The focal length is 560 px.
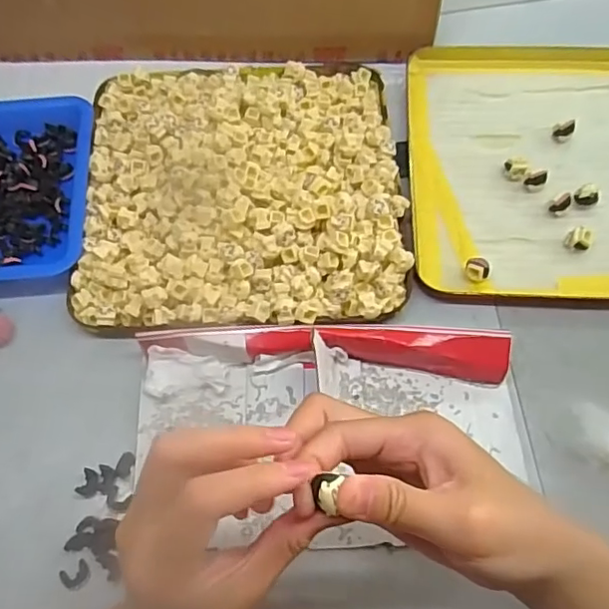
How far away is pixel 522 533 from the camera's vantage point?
22.0 cm

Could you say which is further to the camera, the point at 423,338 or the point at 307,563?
the point at 423,338

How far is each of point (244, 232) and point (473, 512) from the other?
25.1 centimetres

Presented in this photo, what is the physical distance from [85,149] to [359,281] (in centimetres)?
23.8

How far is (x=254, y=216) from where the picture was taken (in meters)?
0.398

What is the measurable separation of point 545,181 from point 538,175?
0.039 ft

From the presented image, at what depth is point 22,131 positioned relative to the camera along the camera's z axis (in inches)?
18.40

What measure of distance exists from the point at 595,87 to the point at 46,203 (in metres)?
0.457

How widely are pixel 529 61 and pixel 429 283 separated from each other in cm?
24.5

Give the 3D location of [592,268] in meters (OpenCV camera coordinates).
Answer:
(0.204, -0.024, 0.411)

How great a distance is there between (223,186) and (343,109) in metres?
0.134

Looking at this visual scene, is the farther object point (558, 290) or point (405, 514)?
point (558, 290)

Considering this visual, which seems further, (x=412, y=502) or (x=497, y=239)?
(x=497, y=239)

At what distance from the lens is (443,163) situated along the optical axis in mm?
455

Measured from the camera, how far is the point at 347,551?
318 mm

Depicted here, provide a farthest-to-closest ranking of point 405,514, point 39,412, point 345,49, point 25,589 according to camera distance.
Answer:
point 345,49
point 39,412
point 25,589
point 405,514

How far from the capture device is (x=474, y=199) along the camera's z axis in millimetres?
443

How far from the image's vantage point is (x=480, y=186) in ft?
1.466

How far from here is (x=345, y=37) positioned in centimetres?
50.5

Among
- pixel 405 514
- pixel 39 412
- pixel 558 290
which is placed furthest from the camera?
pixel 558 290

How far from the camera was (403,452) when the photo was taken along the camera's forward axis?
0.240m

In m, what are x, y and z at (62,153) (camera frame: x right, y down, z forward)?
(-0.197, -0.121, 0.457)

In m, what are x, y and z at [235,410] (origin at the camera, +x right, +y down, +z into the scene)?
(-0.045, 0.069, 0.359)
